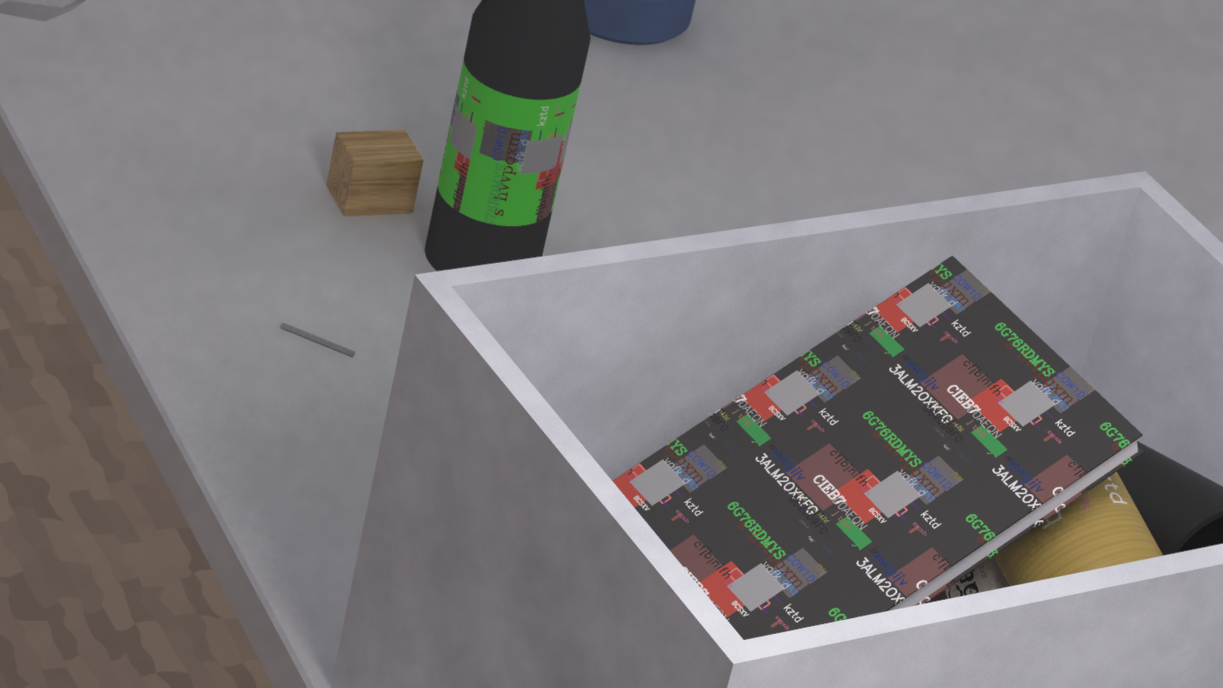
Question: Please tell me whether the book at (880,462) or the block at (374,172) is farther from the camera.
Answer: Looks like the block.

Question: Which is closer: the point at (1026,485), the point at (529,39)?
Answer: The point at (1026,485) is the nearer one.

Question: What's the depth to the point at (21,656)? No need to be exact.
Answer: Approximately 2.8 meters.

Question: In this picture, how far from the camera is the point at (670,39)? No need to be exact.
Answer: Its depth is about 2.4 meters.

